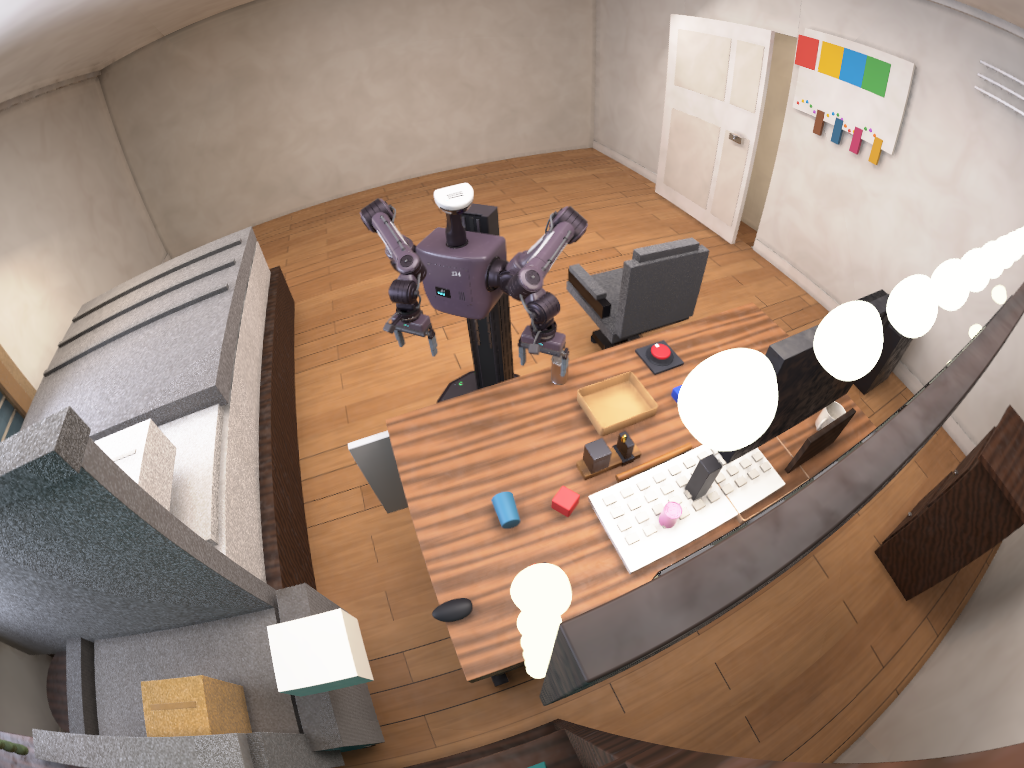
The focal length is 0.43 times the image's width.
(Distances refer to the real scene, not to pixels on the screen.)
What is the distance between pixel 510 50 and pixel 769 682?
6.18 metres

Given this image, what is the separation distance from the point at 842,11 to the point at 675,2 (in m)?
1.94

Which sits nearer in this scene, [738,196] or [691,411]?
[691,411]

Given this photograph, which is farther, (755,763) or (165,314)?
(165,314)

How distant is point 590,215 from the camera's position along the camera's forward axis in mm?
4100

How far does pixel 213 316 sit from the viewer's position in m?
1.88

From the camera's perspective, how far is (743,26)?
7.806 ft

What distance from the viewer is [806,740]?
115.2 centimetres

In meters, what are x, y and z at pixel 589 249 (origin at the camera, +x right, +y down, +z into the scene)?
(0.667, -1.157, 3.647)

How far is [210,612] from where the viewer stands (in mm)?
1128

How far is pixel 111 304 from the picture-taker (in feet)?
7.06

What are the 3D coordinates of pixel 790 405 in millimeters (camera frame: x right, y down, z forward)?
(735, 57, 1008)

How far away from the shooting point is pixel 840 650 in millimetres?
1396

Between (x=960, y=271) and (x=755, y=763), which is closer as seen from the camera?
(x=755, y=763)

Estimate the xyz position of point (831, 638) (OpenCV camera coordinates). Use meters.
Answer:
(1.499, 1.194, 1.448)

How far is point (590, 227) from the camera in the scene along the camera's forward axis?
392.4 centimetres

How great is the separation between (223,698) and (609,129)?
643.0 centimetres

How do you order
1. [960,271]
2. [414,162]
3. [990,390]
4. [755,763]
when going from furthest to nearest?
[414,162] → [990,390] → [960,271] → [755,763]

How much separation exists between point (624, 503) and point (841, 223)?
3.09m

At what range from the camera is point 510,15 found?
395.9cm

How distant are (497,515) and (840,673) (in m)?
1.83

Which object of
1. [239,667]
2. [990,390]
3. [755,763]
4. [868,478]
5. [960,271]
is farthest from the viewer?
[990,390]

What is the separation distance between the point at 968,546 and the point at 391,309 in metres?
3.82
